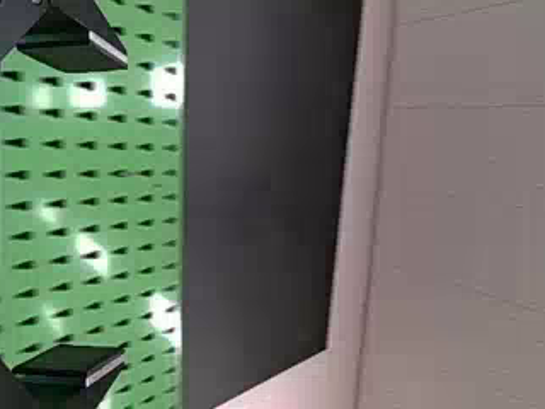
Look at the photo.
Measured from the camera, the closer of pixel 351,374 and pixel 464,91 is pixel 464,91.
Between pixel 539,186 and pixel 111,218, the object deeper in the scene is pixel 539,186.
